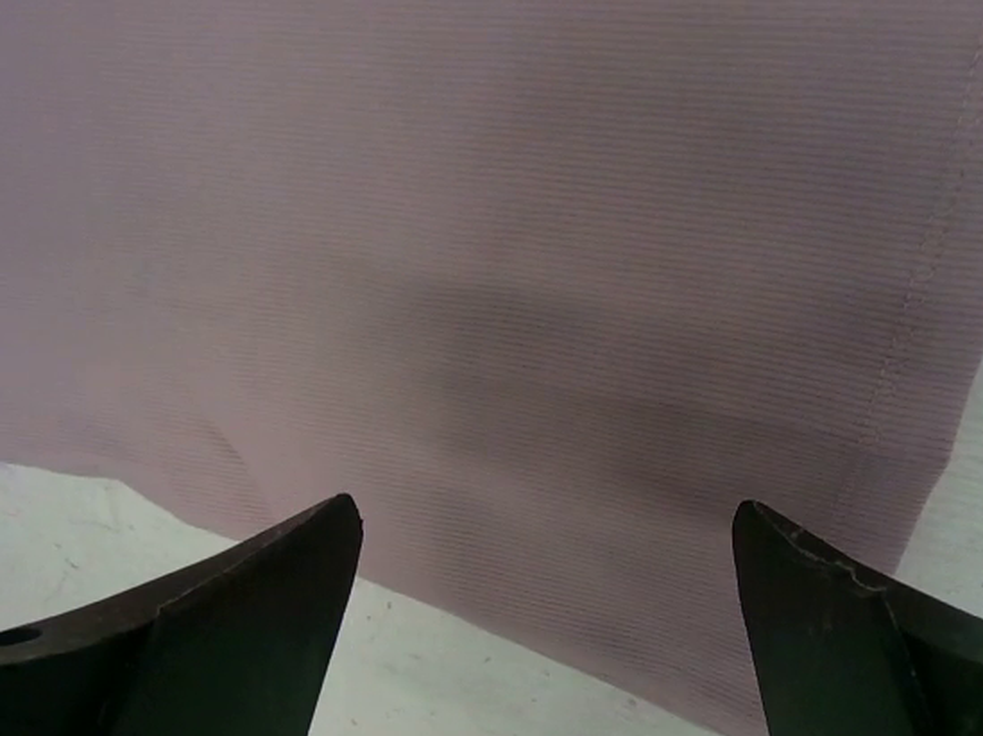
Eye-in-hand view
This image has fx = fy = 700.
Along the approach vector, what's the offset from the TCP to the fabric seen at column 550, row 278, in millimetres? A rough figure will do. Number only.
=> 47
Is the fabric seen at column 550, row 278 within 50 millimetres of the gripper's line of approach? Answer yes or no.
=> Yes.
